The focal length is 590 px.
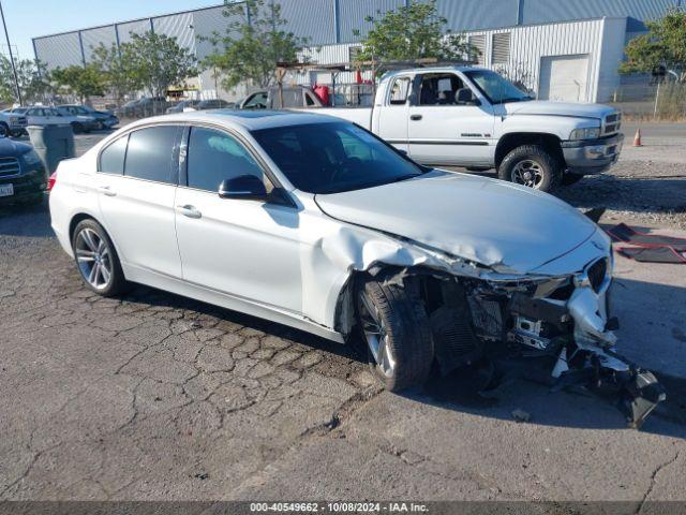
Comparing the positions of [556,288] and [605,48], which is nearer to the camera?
[556,288]

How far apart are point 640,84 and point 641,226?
38.4m

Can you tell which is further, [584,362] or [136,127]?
[136,127]

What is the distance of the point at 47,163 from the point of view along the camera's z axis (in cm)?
1027

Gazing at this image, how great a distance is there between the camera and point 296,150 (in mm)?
4395

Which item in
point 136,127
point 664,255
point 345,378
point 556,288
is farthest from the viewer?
point 664,255

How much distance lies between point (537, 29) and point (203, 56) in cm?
2978

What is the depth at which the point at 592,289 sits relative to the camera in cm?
343

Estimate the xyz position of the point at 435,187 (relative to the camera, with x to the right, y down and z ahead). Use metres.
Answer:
(0.67, -0.51, 4.23)

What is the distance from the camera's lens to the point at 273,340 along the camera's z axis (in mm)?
4457

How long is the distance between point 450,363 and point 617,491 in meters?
1.10

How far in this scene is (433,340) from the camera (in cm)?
348

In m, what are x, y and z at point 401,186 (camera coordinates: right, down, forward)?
(0.42, -0.52, 4.25)

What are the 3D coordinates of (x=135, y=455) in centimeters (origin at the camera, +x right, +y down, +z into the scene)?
(-112, 107, 317)

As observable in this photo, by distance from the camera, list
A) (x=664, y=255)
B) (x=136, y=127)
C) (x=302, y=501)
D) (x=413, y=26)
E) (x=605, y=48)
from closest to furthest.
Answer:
(x=302, y=501), (x=136, y=127), (x=664, y=255), (x=413, y=26), (x=605, y=48)

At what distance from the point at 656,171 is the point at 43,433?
11.4m

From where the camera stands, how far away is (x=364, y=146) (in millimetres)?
4938

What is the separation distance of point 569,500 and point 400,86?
323 inches

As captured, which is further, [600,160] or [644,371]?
[600,160]

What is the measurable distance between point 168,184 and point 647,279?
444cm

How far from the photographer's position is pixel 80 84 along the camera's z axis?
50.4m

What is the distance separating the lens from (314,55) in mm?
47938

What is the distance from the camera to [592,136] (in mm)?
8273
